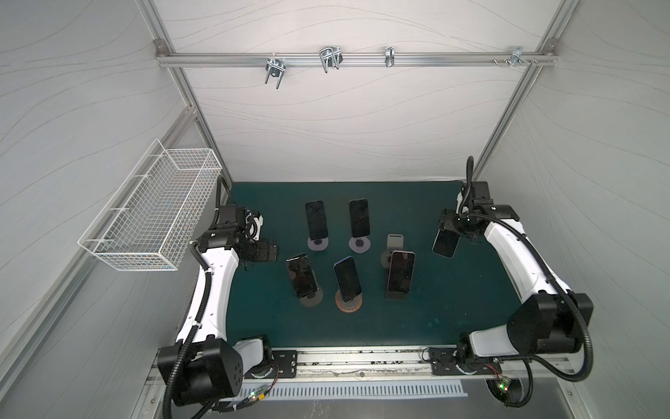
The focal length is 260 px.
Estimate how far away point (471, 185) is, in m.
0.661
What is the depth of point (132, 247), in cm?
64.6
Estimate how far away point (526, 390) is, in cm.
70.7
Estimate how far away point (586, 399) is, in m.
0.712
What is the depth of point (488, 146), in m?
1.114
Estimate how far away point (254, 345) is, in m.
0.624
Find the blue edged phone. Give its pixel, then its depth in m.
(345, 273), 0.791 m
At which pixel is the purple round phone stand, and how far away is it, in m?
(359, 245), 1.023 m
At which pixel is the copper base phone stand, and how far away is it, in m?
(352, 304), 0.863 m
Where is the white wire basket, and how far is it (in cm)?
(154, 219), 70.4 cm
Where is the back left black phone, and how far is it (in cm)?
(317, 221), 96.0 cm
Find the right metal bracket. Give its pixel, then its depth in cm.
(516, 56), 78.7 cm
